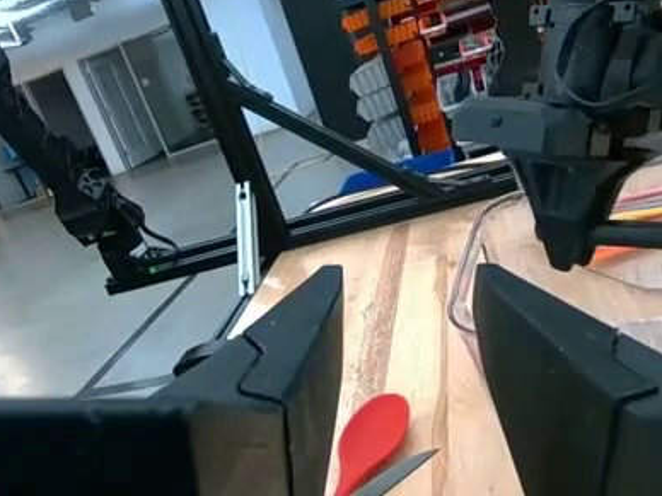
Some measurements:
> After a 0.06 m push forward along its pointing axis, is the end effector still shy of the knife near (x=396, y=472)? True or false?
true
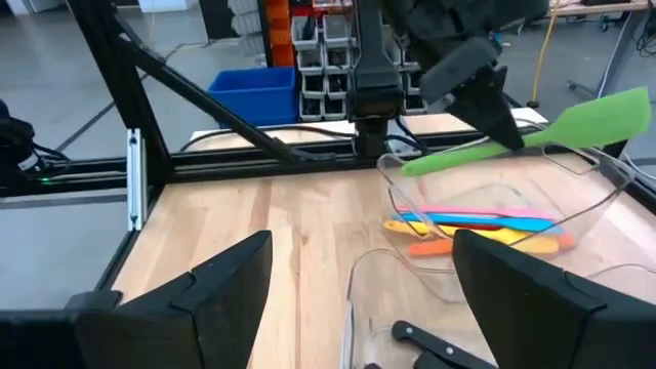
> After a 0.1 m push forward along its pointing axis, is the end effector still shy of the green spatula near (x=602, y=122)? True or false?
true
